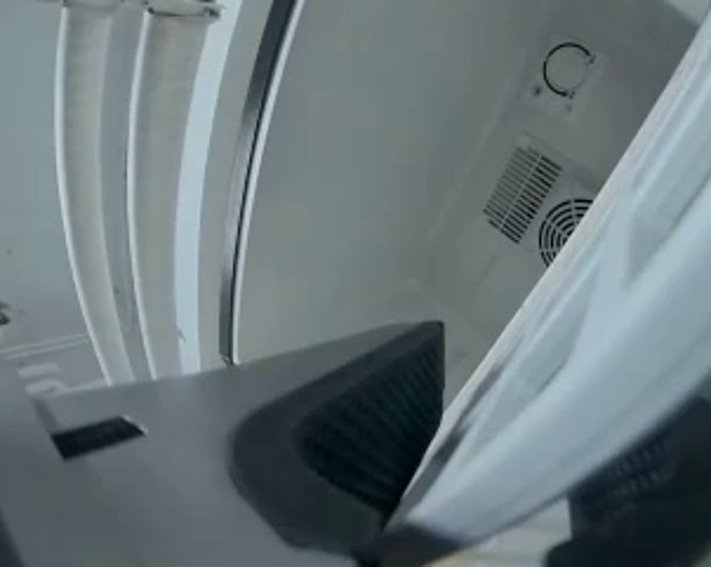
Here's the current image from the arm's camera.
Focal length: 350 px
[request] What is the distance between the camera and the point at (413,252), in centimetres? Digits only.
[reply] 38.4
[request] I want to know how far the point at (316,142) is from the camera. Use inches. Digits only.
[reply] 7.8
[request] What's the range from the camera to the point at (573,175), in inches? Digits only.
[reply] 9.5
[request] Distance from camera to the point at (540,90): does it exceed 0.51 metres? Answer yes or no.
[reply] No
